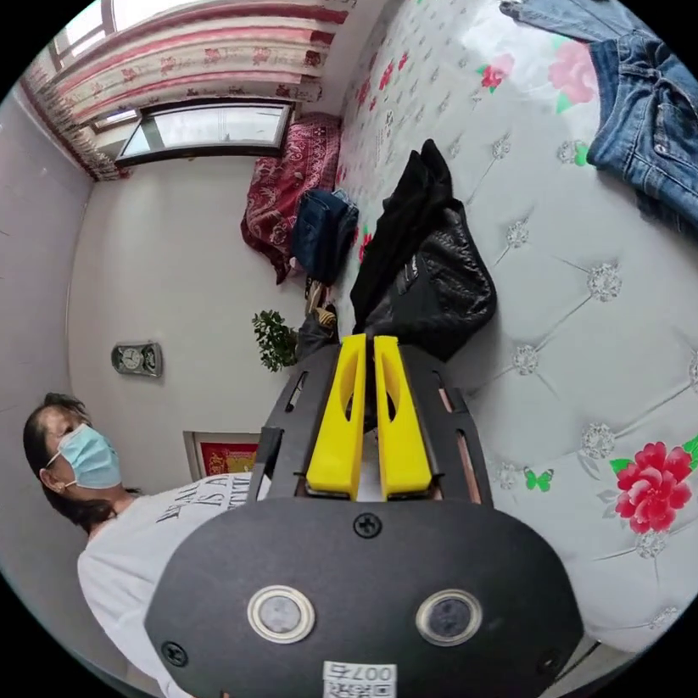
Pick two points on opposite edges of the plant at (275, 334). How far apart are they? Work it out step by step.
True size ≈ 35.4 cm
Edges: (270, 310), (283, 367)
Apparent size = √((283 − 270)² + (367 − 310)²) = 58 px
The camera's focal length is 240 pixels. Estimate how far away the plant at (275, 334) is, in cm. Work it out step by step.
Depth = focal length × true size / apparent size = 240 × 35.4 / 58 = 146.5 cm
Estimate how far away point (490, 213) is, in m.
0.26
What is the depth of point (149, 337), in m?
1.51
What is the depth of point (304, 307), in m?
1.89
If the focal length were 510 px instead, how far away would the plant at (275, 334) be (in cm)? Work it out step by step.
Depth = focal length × true size / apparent size = 510 × 35.4 / 58 = 311.3 cm
